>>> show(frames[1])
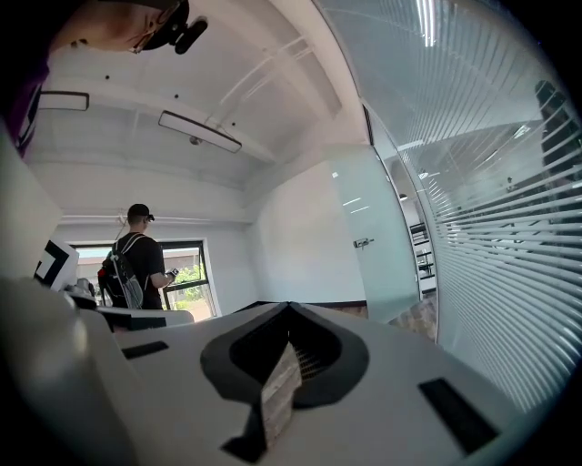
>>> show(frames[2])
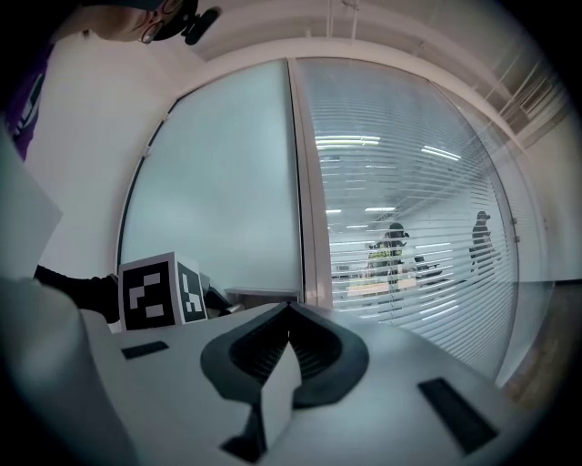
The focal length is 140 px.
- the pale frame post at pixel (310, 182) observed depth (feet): 1.0
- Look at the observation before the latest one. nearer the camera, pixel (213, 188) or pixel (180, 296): pixel (180, 296)
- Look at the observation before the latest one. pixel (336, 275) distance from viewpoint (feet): 7.0
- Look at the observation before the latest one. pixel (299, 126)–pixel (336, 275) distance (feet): 9.6
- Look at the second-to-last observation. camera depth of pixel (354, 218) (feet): 4.6
